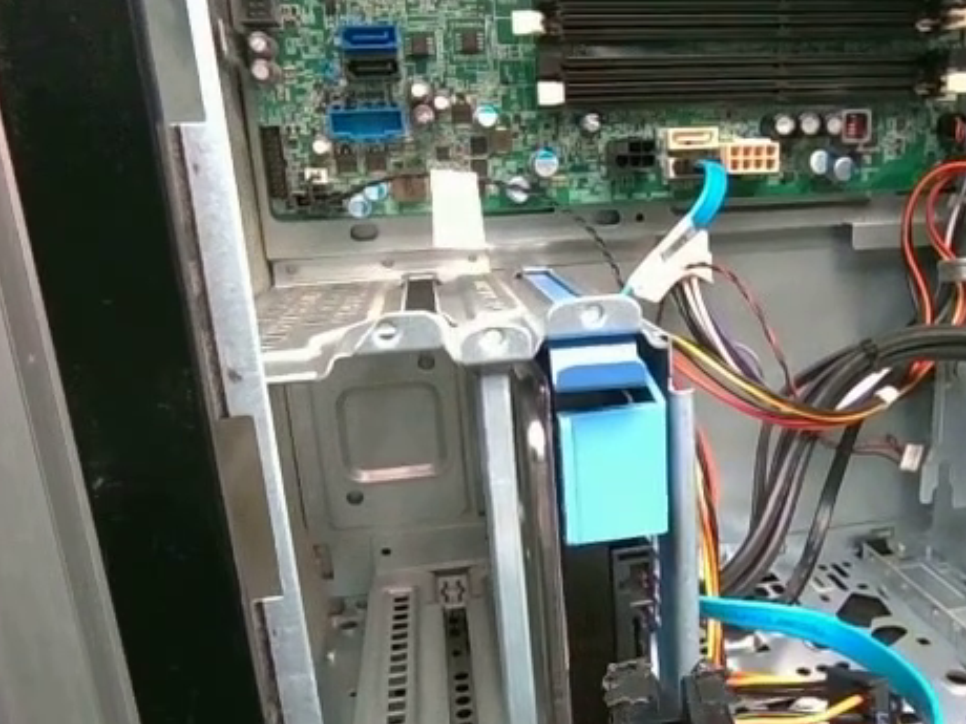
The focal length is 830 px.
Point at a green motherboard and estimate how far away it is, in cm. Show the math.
Location: (526, 38)
Endpoints: (244, 54), (952, 54)
Size in the image = 952 - 244 = 708 px
True size ≈ 23.7 cm
Distance = focal length × true size / size in the image = 830 × 23.7 / 708 = 27.8 cm
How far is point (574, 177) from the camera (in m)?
0.29
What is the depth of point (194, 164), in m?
0.12
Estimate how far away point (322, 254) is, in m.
0.28
